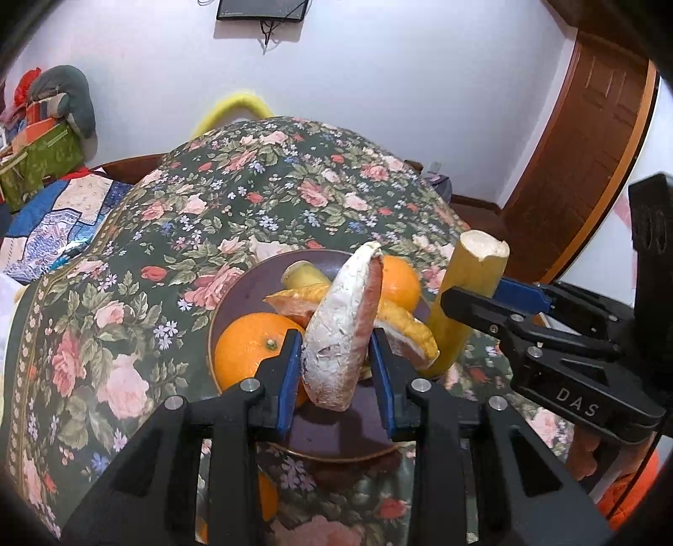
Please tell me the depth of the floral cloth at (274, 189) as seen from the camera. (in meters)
0.361 m
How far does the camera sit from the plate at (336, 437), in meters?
0.148 m
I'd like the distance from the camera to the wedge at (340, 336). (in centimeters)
9.6 cm
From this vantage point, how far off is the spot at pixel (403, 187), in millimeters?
464 mm
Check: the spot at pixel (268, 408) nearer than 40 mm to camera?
no
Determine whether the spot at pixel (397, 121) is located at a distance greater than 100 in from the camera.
no
